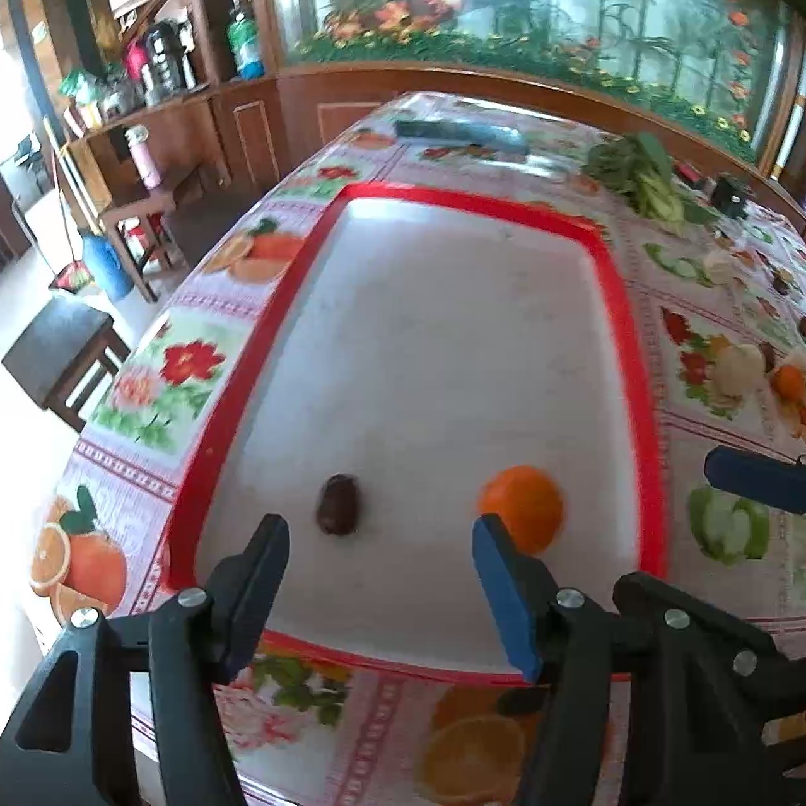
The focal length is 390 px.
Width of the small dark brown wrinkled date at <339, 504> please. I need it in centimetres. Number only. 1.9
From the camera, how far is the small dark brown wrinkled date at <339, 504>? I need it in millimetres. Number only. 157
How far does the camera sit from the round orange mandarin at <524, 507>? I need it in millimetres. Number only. 139
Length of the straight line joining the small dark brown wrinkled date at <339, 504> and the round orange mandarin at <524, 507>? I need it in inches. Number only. 2.9
